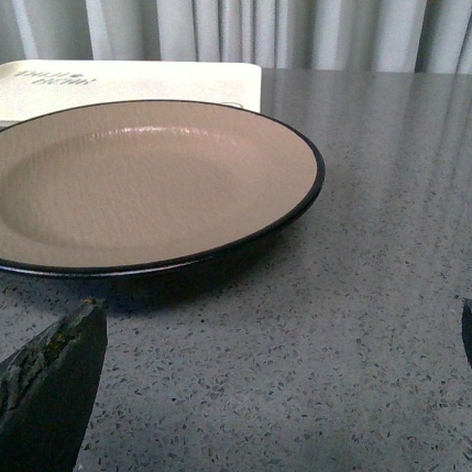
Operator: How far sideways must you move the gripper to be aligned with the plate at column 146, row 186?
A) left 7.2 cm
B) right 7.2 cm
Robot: A
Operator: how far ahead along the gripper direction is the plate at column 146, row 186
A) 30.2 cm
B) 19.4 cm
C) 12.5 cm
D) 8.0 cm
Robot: B
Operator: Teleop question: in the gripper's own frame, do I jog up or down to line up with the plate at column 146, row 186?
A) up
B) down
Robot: B
